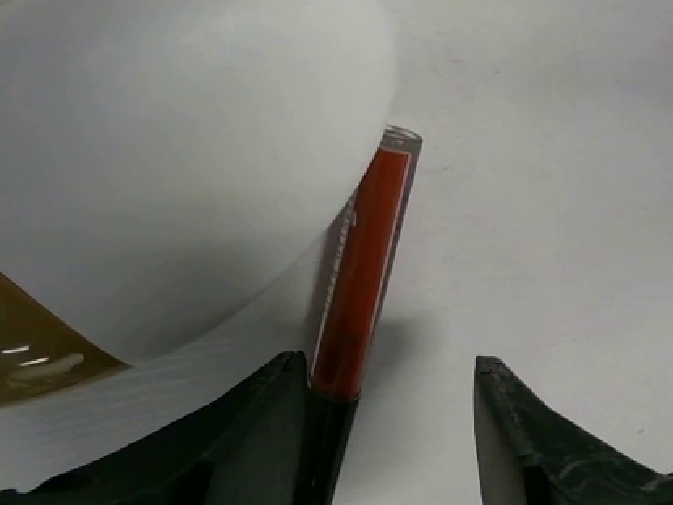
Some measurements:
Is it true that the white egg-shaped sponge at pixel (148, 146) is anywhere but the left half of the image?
no
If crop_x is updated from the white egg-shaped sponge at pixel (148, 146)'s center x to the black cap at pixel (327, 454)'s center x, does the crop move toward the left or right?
right
